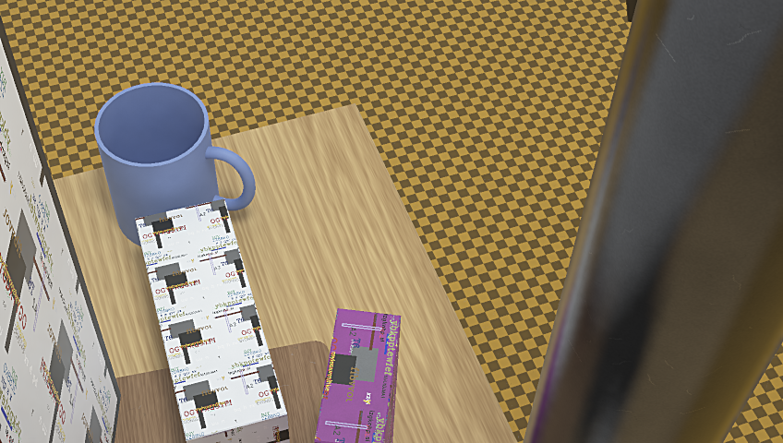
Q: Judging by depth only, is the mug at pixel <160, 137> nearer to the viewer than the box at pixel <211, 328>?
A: no
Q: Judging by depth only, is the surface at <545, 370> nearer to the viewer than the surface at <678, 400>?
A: no
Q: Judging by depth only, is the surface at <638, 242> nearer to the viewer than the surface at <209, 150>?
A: yes
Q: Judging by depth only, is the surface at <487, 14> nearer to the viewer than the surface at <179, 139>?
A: no
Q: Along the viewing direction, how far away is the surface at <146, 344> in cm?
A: 90.7 cm
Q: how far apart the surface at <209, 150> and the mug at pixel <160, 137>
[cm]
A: 8.7 cm
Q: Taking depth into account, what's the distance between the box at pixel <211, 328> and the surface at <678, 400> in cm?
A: 50.9 cm
